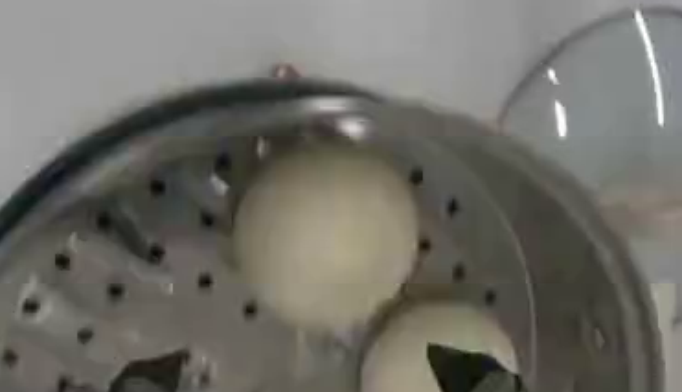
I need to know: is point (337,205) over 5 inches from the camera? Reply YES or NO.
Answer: YES
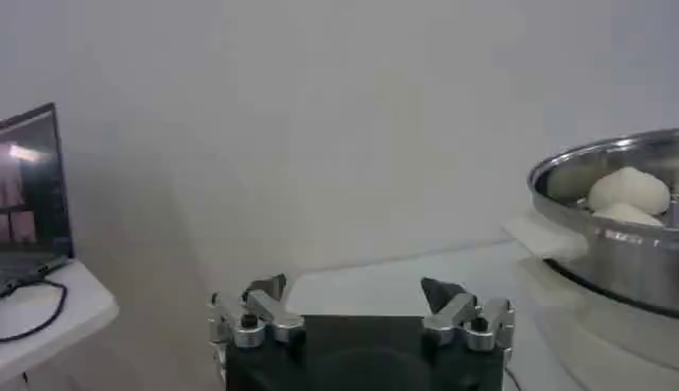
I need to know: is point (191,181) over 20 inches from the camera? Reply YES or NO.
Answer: YES
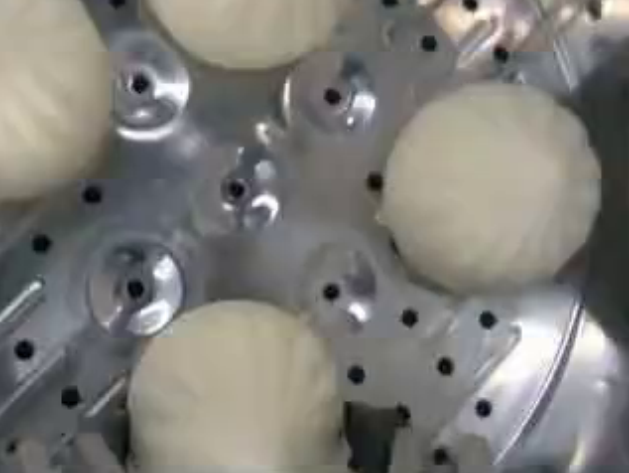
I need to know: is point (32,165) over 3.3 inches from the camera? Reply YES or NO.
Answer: YES
